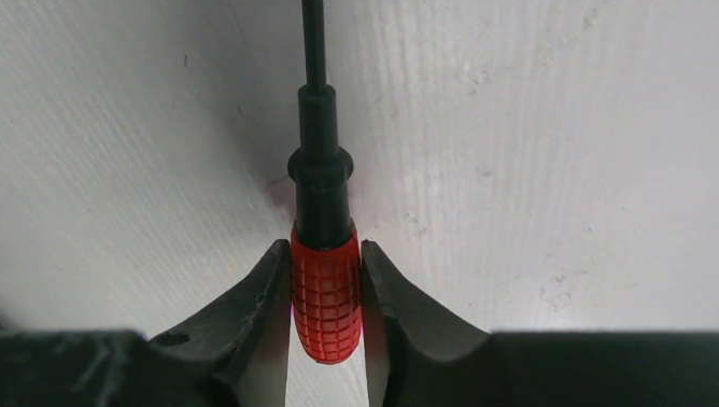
- Camera-to-screwdriver near (324, 295) range?
- About 132 mm
- Distance of point (244, 190) from the lens?
- About 146 mm
- Is point (416, 345) further away from the camera than point (589, 193)?
- No
- Along the viewing direction, how far away is point (597, 338)?
- About 35 mm
- Find the depth of point (170, 405).
- About 44 mm
- What depth does the camera see point (209, 113) at?
- About 125 mm
- How far from the camera would you say point (207, 212) is?
- About 149 mm
